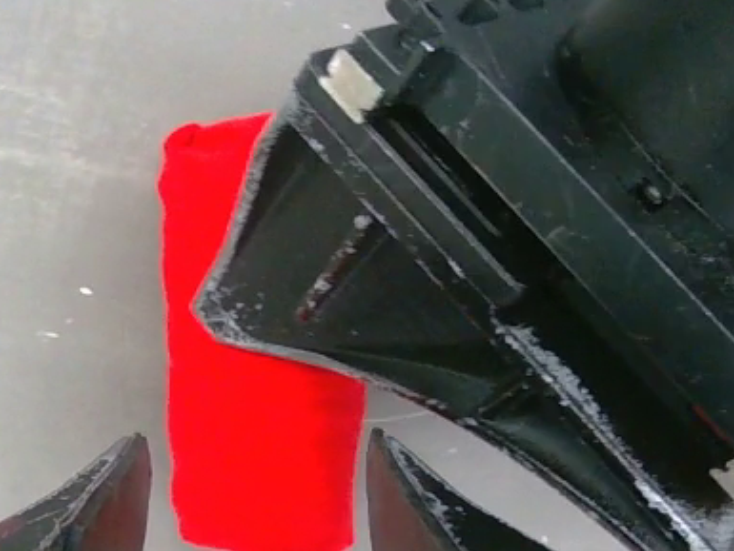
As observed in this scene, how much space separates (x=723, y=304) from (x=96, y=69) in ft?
0.551

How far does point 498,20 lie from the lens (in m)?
0.123

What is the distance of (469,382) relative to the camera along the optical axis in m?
0.139

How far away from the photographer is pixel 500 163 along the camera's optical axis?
10.9cm

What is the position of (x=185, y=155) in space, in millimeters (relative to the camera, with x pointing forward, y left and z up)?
(175, 43, 28)

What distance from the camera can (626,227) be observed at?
10.4 cm

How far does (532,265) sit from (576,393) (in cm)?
2.1

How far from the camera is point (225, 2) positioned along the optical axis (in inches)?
8.51

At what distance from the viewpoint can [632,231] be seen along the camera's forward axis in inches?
4.11

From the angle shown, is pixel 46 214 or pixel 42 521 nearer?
pixel 42 521

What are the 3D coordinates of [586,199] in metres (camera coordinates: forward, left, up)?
(0.105, -0.029, 0.010)

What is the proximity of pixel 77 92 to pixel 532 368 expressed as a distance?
15.0 centimetres

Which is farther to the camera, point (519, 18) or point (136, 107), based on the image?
point (136, 107)

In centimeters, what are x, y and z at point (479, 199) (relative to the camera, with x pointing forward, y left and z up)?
(11.9, -1.7, 1.1)

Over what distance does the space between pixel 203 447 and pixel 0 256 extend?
0.266 feet

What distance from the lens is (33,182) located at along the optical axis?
0.656 ft

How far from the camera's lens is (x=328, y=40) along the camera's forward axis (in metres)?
0.228

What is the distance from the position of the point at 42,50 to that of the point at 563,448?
16.7 centimetres

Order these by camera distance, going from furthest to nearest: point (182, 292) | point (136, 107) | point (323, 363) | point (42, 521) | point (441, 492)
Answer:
point (136, 107) → point (182, 292) → point (323, 363) → point (441, 492) → point (42, 521)

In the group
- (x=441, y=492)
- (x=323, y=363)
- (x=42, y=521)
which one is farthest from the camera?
(x=323, y=363)

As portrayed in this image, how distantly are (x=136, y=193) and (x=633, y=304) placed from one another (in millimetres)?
148

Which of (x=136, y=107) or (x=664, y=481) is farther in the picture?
(x=136, y=107)

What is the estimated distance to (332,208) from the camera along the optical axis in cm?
14.2
